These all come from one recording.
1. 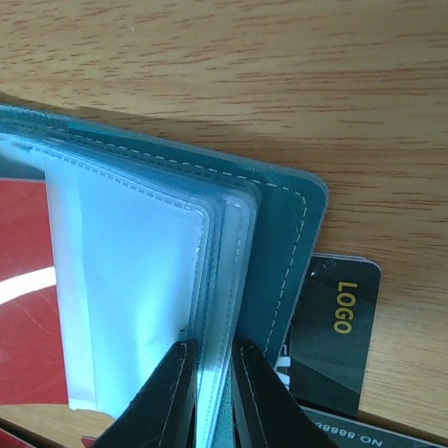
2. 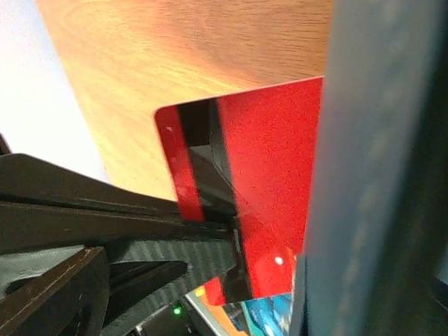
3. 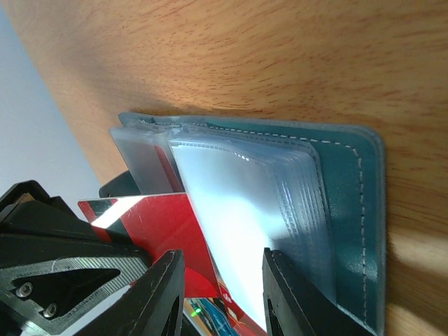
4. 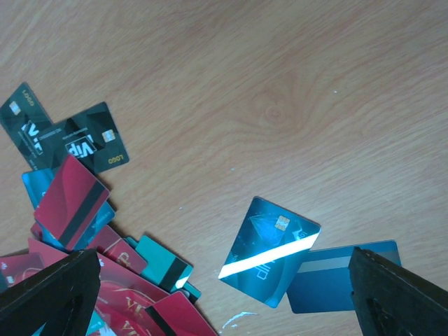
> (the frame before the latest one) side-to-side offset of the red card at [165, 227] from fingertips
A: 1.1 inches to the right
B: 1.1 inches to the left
B
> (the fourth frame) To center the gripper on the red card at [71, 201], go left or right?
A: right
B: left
B
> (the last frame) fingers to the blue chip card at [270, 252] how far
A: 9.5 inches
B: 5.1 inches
B
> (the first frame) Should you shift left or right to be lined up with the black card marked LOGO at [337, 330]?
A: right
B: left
A
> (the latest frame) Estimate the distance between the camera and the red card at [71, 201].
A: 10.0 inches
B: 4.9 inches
A
